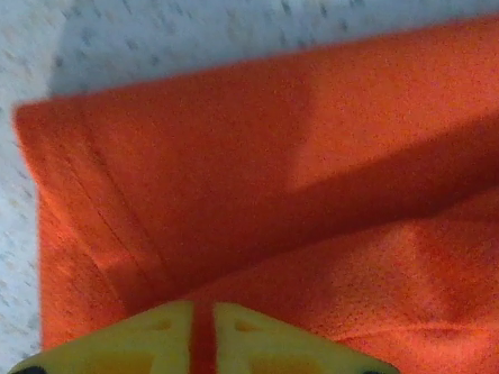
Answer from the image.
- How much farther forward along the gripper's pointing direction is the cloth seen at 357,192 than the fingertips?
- Approx. 2.1cm
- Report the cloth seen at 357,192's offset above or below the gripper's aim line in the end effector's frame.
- Up by 2.0cm
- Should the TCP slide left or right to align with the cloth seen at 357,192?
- Right
